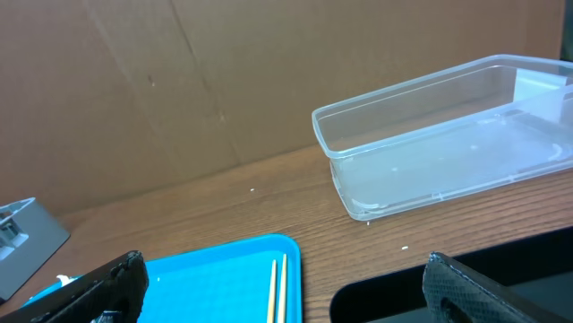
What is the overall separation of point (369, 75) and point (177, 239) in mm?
464

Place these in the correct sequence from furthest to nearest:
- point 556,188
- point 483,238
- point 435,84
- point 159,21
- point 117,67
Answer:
point 117,67
point 159,21
point 435,84
point 556,188
point 483,238

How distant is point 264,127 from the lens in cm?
62.2

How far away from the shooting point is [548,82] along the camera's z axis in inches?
14.93

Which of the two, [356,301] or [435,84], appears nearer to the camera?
[356,301]

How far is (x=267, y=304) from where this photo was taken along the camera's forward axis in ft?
1.00

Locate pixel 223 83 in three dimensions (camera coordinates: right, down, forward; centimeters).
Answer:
(-12.1, -15.3, 58.1)

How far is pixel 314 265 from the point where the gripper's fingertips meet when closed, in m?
0.26

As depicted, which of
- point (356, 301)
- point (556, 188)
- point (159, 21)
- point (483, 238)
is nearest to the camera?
point (356, 301)

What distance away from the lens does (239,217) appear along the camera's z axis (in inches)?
18.84

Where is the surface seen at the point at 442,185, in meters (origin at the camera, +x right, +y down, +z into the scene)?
(0.198, 0.031, 0.360)

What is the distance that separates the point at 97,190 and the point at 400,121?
69.7 centimetres

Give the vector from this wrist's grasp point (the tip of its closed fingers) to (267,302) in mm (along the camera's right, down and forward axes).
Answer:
(-18, 117, 213)

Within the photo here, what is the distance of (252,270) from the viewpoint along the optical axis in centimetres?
35.8

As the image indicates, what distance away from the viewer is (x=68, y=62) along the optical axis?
1.847ft

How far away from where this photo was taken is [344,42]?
54.5 cm

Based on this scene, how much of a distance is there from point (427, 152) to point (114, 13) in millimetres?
572

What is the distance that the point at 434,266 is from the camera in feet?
0.29

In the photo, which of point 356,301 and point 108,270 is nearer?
point 108,270

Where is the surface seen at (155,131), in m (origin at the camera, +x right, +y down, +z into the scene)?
(-0.279, -0.063, 0.628)

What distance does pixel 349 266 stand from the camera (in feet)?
1.06

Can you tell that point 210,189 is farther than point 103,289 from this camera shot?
Yes

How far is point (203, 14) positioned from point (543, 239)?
565mm

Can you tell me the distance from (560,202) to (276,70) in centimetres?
46.2

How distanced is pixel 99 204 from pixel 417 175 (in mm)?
726

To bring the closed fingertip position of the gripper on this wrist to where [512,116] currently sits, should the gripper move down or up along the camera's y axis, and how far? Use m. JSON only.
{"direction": "up", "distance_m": 0.082}

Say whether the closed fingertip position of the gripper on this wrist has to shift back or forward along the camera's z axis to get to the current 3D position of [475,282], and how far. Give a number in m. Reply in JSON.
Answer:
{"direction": "back", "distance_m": 0.024}
